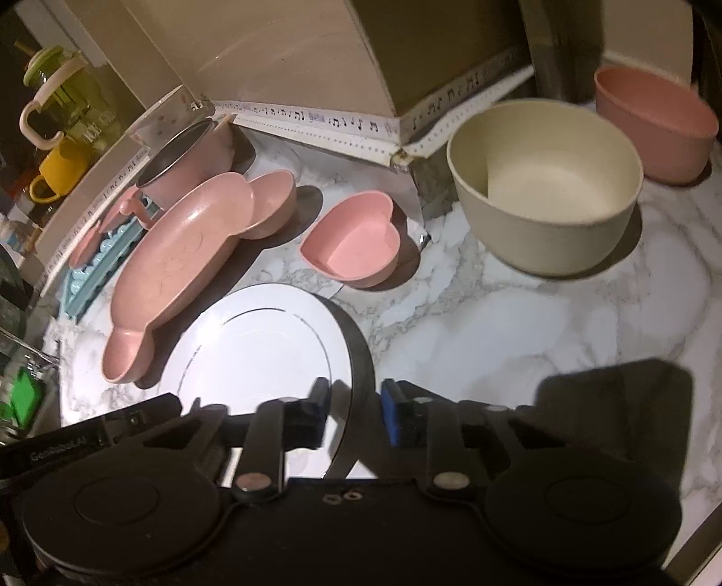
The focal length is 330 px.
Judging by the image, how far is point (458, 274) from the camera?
0.644 ft

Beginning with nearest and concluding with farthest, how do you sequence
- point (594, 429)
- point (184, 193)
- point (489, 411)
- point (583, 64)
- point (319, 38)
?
1. point (489, 411)
2. point (594, 429)
3. point (319, 38)
4. point (583, 64)
5. point (184, 193)

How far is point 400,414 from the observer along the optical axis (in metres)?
0.097

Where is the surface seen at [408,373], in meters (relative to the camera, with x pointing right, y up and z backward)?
(0.029, -0.036, -0.178)

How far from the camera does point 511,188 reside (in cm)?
21.3

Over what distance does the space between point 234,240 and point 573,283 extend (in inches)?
9.76

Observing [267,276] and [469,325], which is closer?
[469,325]

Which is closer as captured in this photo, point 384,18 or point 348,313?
point 384,18

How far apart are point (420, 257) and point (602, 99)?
191 millimetres

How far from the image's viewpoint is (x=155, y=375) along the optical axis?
255 mm

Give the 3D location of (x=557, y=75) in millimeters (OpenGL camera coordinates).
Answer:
(180, 204, -205)

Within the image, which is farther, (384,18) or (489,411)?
(384,18)

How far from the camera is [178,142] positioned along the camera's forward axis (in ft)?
1.244

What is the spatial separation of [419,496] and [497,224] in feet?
0.440

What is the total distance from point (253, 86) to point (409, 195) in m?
0.213

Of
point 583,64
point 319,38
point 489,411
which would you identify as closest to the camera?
point 489,411

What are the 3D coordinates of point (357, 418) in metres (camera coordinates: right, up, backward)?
(0.002, -0.060, -0.173)

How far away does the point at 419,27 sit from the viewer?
0.140 metres

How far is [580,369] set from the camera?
5.55 inches

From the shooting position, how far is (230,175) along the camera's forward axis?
12.35 inches

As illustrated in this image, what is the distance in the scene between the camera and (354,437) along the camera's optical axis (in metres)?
0.167

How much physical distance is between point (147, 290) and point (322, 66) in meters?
0.285

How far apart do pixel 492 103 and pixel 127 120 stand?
57.6 centimetres
